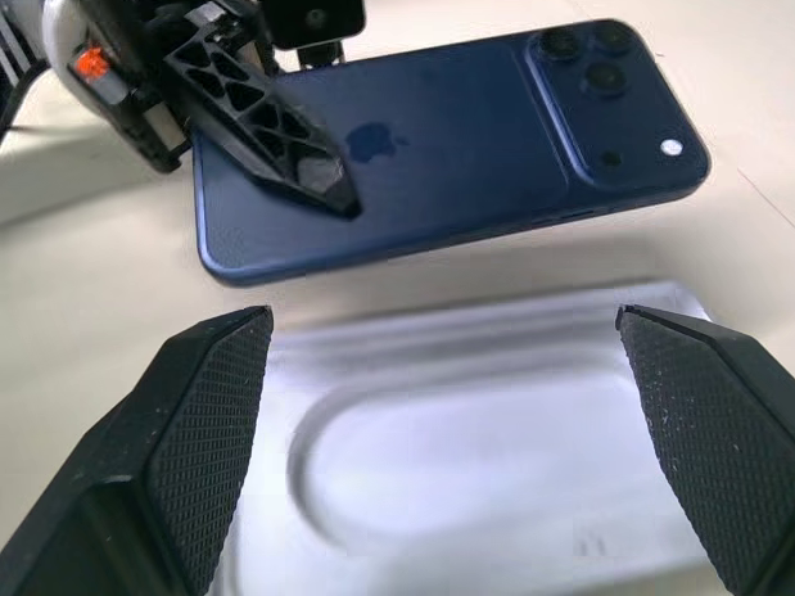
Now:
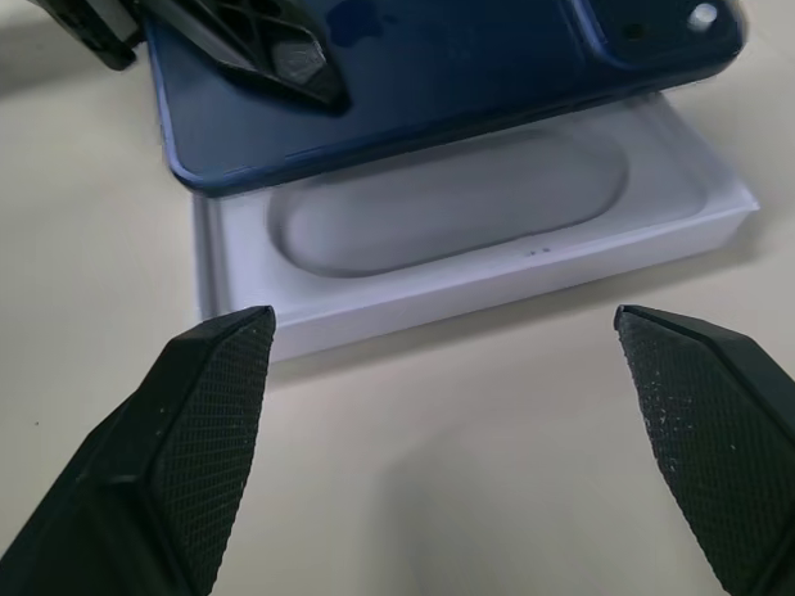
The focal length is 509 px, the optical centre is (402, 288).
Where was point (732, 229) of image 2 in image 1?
hidden
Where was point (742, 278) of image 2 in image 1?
out of view
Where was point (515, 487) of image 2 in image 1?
out of view
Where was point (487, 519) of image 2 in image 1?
out of view
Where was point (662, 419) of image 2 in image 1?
on the gripper
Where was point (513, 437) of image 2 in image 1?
out of view
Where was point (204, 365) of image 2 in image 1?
on the gripper
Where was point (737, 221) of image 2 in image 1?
hidden
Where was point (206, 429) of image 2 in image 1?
on the gripper
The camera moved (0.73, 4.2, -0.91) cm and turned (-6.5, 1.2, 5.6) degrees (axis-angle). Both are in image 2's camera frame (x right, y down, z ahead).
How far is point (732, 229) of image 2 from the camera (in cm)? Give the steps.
Match in image 1: hidden, so can't triangulate
Depth ≈ 18.2 cm
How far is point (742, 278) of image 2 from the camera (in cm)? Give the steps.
Match in image 1: out of view, so can't triangulate
Depth ≈ 17.5 cm
